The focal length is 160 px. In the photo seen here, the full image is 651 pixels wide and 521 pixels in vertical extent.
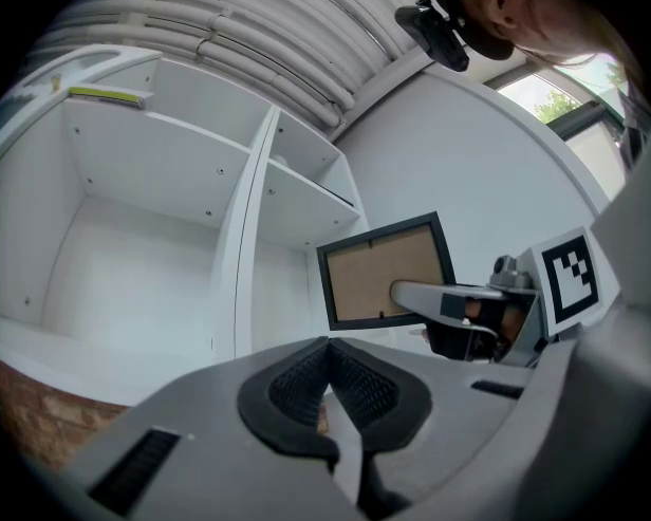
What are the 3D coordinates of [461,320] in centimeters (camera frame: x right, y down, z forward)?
(10.6, 4.7, 9.7)

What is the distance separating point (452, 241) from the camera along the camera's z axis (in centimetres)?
49.4

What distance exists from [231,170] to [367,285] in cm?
28.7

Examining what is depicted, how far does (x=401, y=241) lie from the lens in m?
0.16

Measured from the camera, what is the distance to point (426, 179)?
0.61 metres

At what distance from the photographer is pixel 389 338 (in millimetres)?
283

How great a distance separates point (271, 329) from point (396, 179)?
0.85 meters

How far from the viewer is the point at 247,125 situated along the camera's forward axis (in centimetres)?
38.2

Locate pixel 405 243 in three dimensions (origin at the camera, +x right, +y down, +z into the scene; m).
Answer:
(0.083, -0.018, 0.156)

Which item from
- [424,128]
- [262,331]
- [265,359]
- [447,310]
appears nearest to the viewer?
[265,359]

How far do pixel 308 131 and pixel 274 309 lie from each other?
0.55 meters

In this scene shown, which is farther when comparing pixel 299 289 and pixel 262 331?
pixel 299 289

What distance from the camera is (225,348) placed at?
0.11 metres

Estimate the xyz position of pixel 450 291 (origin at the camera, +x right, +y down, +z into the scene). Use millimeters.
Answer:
(101, 25, 107)

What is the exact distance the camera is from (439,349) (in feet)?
0.43

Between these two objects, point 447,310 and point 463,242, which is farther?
point 463,242

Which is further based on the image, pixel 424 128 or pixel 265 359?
pixel 424 128

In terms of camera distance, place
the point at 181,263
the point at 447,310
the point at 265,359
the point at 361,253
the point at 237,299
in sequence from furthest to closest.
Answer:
the point at 181,263
the point at 361,253
the point at 237,299
the point at 447,310
the point at 265,359

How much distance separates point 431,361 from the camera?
0.207 feet

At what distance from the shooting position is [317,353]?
0.09 meters

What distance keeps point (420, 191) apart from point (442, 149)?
0.26 metres

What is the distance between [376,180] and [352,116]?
714 mm

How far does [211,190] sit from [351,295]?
32.0 centimetres
